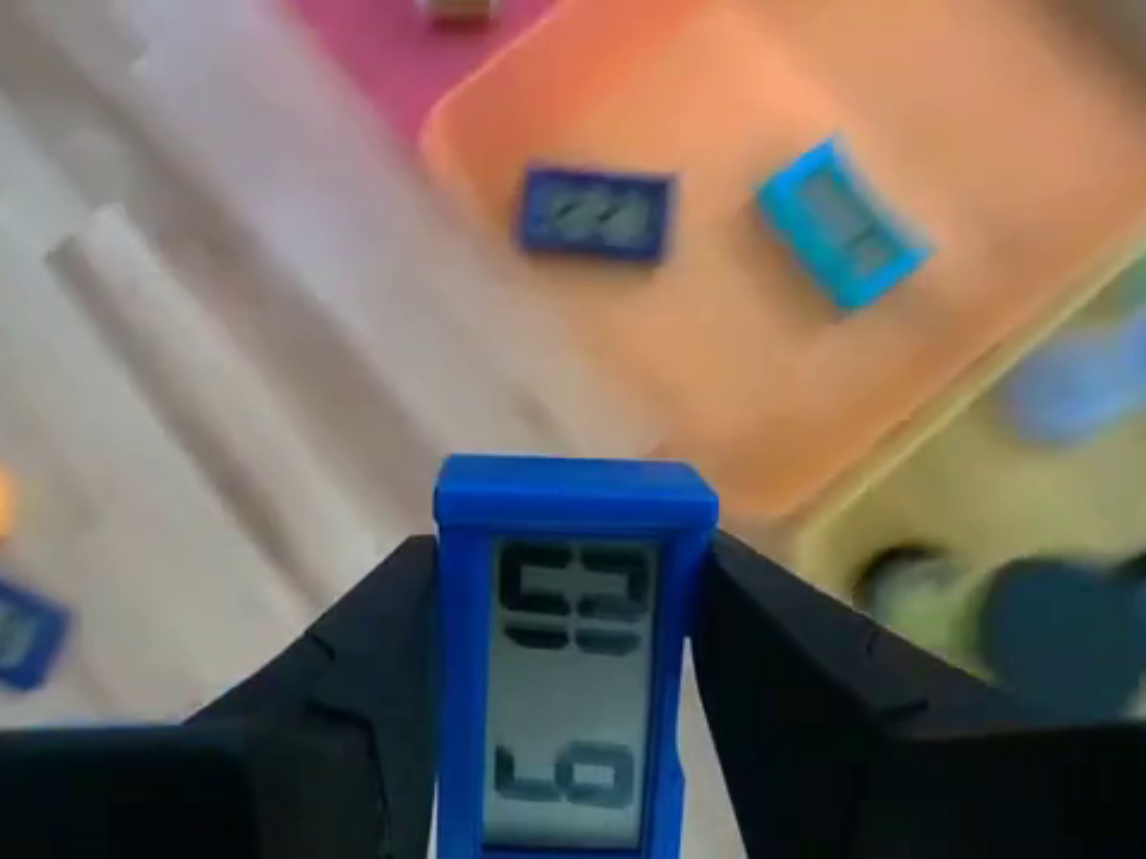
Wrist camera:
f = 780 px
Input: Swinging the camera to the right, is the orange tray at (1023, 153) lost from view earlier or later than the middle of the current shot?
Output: later
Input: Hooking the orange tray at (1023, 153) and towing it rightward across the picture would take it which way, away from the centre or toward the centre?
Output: away from the centre
